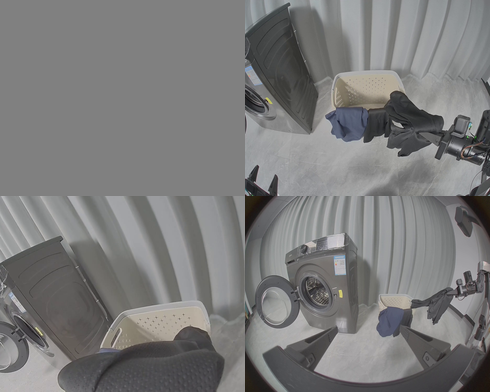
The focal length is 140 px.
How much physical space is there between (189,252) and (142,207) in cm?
32.5

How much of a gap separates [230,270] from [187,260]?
0.747ft

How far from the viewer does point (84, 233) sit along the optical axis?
874 millimetres

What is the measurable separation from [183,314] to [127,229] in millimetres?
548

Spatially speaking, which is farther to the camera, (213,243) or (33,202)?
(33,202)

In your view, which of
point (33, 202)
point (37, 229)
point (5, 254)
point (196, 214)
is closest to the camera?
point (196, 214)

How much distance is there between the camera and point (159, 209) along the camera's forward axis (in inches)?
25.10

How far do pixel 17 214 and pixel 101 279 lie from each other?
945 millimetres

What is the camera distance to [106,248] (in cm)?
80.5

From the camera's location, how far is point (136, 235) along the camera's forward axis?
0.734 m

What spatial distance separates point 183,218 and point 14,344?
1367mm

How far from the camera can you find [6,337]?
773mm

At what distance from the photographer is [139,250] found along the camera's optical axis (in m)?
0.801

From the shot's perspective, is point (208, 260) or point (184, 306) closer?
point (184, 306)

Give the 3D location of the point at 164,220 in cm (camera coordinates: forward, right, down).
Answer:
(65.6, 21.4, -37.3)

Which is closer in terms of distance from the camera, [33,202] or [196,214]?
[196,214]

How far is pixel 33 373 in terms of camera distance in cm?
109.5

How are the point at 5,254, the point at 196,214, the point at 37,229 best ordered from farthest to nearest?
1. the point at 5,254
2. the point at 37,229
3. the point at 196,214

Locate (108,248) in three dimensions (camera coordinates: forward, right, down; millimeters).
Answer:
(808, -81, -272)

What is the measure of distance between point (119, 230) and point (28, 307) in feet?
2.156

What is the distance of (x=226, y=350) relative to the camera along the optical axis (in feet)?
1.942

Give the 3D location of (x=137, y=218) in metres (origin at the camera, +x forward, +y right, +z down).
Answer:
(0.656, 0.076, -0.379)

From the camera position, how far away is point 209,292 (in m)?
0.764
